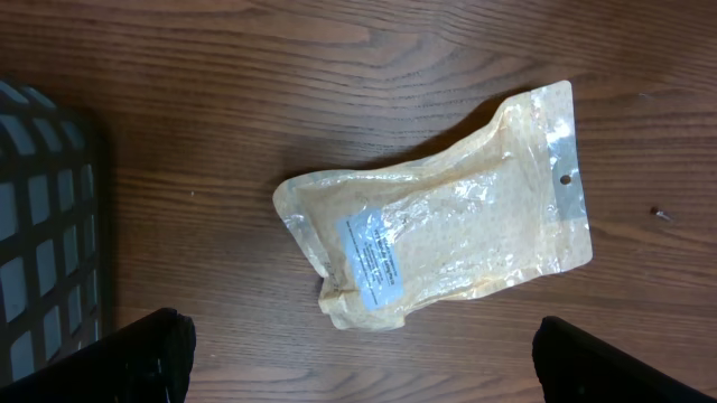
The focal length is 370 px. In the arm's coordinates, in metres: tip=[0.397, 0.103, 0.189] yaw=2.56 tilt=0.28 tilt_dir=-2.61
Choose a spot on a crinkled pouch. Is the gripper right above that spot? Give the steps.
Crinkled pouch: pixel (446, 225)
Where the gripper would land: (328, 201)
Gap right in the image ≈ 0.086 m
Gap up in the image ≈ -0.019 m
Image right, in the arm's axes = (cos(yaw), sin(yaw)) = (cos(2.56), sin(2.56)) = (-0.836, 0.549)
Image up, in the arm's axes = (-sin(yaw), cos(yaw)) = (-0.549, -0.836)
Move = gap right * image right + gap up * image up = 0.086 * (-0.836, 0.549) + (-0.019) * (-0.549, -0.836) = (-0.061, 0.063) m
Target = tip + move = (0.397, 0.103) + (-0.061, 0.063) = (0.336, 0.166) m
Length of the move = sqrt((-0.061)^2 + 0.063^2) = 0.088 m
Lined up (within 0.02 m)? 0.088 >= 0.02, so no
